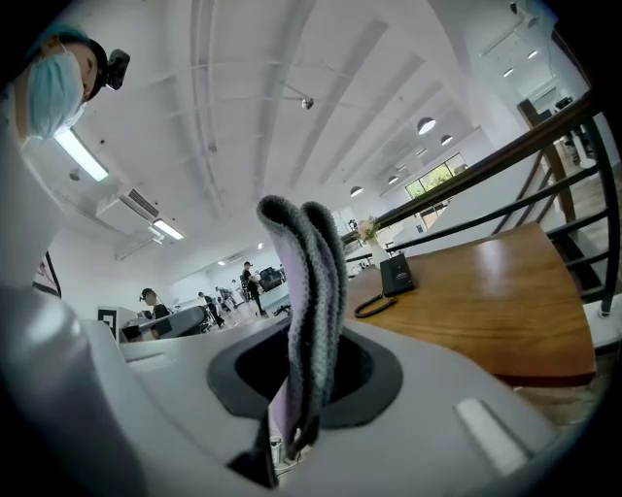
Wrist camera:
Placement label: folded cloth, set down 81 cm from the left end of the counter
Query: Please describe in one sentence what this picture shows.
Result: The picture is a wide-angle view of a bright indoor space with a white ceiling, in which a folded grey cloth stands upright in the foreground near a brown wooden surface, while a person wearing a face mask appears at the upper left and other people are visible in the background.
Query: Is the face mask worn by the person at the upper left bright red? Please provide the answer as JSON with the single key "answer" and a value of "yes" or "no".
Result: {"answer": "no"}
Query: Tell me the distance from the camera to the telephone at x=397, y=274. (in metres)
Result: 0.69 m.
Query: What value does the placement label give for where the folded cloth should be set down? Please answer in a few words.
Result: 81 cm
